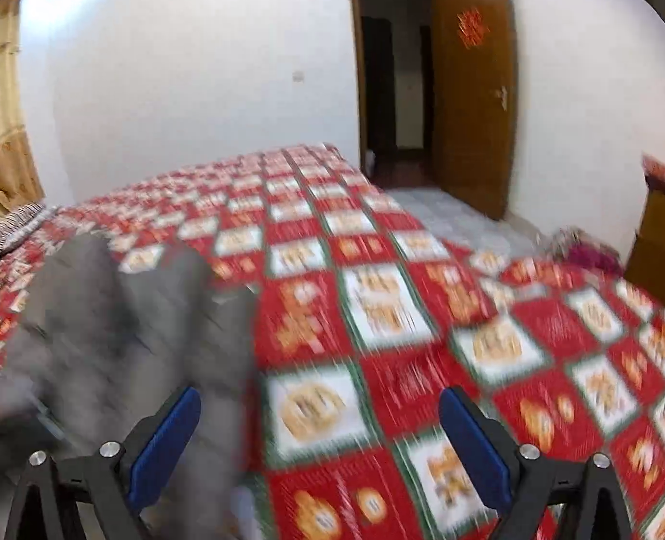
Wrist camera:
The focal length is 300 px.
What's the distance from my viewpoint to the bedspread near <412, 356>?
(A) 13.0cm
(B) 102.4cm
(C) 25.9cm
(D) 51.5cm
(C) 25.9cm
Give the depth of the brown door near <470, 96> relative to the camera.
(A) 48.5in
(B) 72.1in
(B) 72.1in
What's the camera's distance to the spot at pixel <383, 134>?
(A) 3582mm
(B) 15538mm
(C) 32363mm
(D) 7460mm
(A) 3582mm
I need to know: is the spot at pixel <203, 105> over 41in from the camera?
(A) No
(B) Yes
(B) Yes
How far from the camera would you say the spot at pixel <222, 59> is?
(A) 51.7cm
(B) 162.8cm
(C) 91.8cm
(B) 162.8cm
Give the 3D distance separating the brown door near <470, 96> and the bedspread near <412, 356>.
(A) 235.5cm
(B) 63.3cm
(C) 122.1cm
(A) 235.5cm
